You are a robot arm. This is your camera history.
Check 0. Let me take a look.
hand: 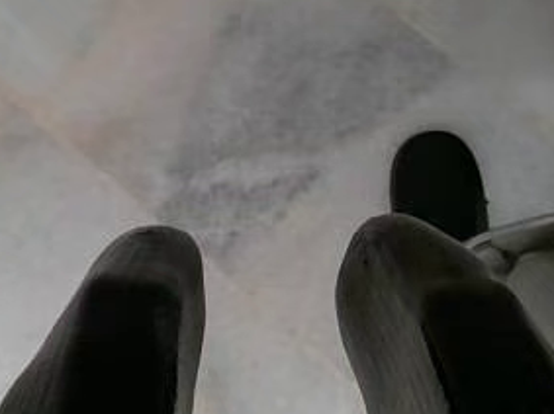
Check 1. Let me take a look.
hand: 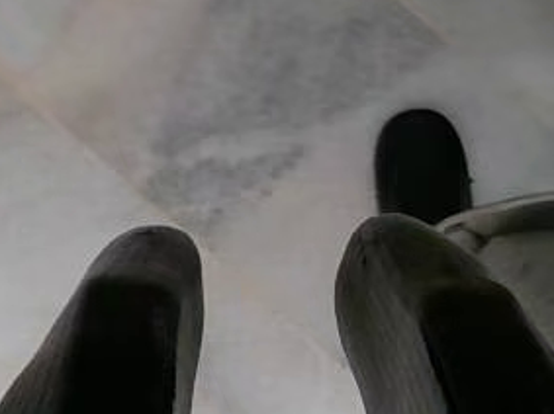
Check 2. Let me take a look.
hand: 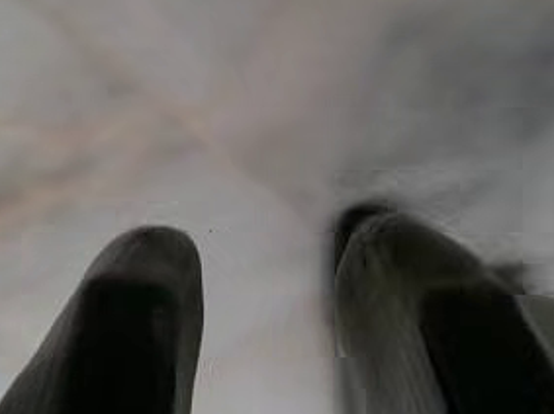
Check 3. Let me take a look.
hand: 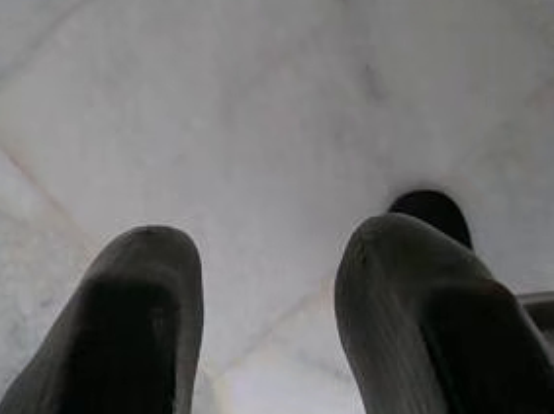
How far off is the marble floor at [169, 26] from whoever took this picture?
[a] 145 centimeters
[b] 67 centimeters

b

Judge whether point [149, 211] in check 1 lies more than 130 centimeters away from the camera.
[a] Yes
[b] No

b

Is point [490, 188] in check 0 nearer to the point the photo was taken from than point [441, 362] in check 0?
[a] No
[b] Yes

a

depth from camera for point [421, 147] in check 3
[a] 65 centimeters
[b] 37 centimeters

a

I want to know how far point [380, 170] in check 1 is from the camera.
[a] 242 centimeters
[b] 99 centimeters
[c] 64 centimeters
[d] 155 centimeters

c

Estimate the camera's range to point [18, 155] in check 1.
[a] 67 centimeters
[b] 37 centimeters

a

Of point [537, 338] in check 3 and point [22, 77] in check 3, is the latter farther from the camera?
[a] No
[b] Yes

b

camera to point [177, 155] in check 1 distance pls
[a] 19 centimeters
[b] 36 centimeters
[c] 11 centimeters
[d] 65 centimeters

d

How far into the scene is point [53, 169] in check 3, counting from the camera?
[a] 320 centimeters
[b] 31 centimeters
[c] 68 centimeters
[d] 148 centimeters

c

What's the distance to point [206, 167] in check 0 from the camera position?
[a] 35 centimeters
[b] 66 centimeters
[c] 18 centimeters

b

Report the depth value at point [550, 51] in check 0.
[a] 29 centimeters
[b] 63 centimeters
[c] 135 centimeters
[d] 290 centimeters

b

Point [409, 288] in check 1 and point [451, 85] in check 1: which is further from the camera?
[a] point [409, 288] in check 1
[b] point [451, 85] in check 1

b

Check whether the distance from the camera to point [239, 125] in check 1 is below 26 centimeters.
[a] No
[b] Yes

a

